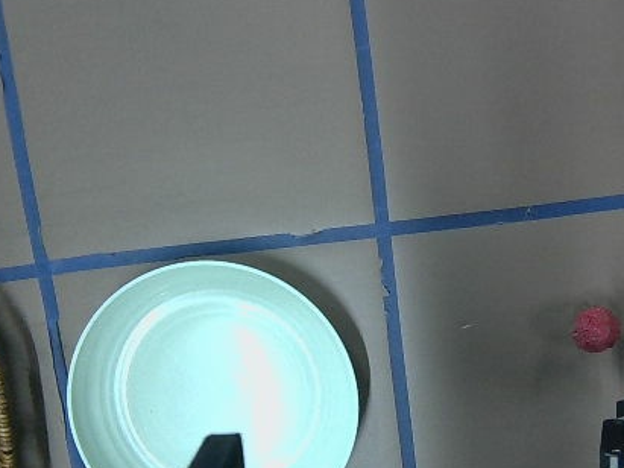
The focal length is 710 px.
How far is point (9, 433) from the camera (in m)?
0.48
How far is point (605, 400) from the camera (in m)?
0.50
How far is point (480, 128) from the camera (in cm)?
47.3
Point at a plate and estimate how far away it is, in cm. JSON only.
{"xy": [205, 348], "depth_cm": 49.3}
